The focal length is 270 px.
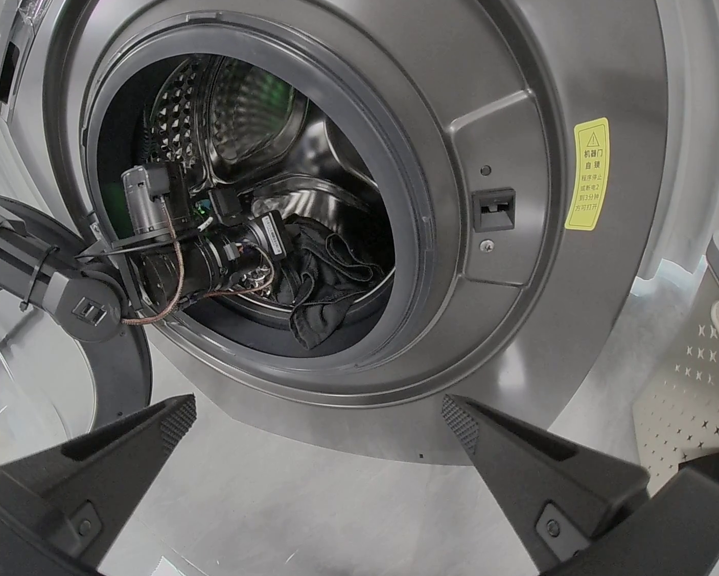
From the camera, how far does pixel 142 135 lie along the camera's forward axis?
179 mm

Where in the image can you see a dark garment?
(323, 285)

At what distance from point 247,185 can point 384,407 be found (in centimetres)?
45.9

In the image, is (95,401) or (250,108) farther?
(250,108)

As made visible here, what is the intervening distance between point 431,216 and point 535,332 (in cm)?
11.4

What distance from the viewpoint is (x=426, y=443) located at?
34.9cm

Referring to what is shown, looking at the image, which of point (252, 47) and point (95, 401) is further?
point (95, 401)

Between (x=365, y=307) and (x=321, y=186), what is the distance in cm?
25.8

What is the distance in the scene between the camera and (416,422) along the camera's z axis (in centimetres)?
30.2

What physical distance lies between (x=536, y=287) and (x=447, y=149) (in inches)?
3.83

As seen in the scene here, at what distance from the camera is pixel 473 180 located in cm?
12.1

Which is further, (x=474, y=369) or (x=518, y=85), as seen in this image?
(x=474, y=369)

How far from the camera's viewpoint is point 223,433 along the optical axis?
1.801ft

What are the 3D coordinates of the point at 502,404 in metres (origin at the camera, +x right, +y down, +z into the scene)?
(0.143, 0.116, 0.243)

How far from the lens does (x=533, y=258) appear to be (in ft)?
0.452

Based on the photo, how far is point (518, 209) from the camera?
0.124 metres

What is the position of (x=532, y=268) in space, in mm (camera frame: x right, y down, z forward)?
(100, -9, 142)

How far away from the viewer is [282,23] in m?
0.082
